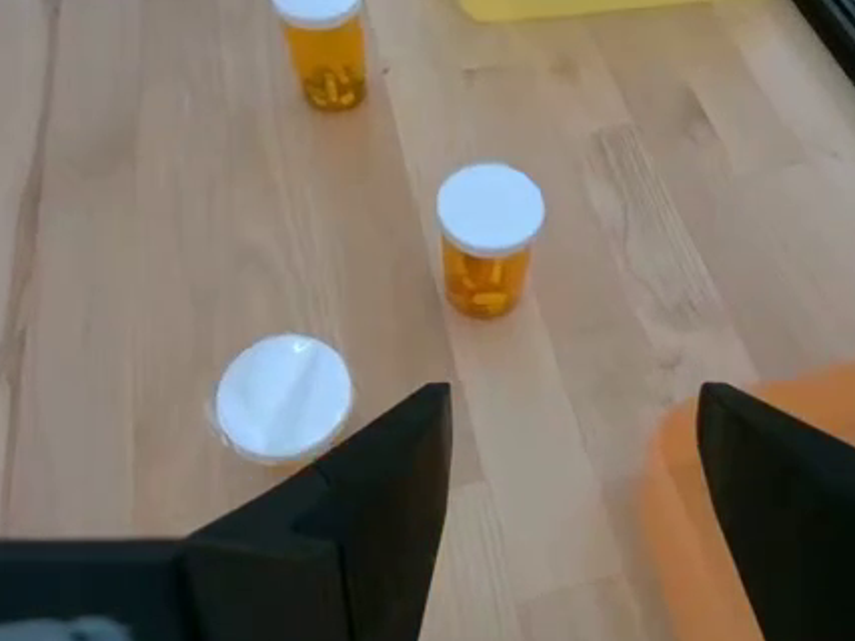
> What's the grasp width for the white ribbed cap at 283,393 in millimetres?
45
